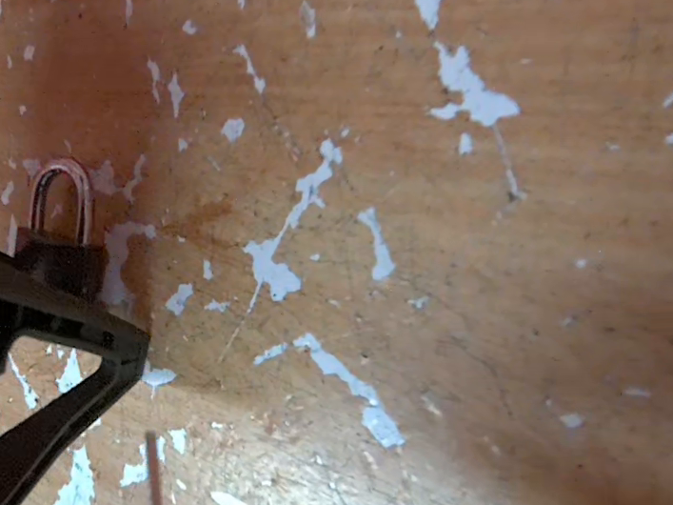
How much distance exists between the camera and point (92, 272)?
17.9 centimetres

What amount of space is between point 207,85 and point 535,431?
0.349ft

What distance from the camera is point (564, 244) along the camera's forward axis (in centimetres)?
13.1

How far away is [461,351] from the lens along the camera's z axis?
0.451 ft

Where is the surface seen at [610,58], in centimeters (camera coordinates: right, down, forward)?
(4.5, -3.0, 12.9)

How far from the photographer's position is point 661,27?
12.6cm

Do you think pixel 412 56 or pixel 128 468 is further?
pixel 128 468

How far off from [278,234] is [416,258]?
3.4 cm

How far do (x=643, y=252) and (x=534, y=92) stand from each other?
0.107 feet

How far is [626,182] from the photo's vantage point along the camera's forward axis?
12.7 centimetres

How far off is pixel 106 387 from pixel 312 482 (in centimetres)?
5.8

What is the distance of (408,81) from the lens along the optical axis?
14.4 centimetres

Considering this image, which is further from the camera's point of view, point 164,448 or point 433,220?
point 164,448

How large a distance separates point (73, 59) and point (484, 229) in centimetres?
13.1

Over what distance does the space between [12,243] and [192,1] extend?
98 mm

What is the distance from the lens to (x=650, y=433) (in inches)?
4.88

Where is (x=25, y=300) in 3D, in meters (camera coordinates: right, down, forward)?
(-0.064, 0.009, 0.121)

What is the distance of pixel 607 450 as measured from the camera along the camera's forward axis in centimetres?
12.6

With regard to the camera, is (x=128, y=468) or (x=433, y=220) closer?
(x=433, y=220)

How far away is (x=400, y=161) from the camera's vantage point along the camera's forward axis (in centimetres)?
14.4

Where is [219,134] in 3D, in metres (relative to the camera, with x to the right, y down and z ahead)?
(-0.031, -0.028, 0.165)
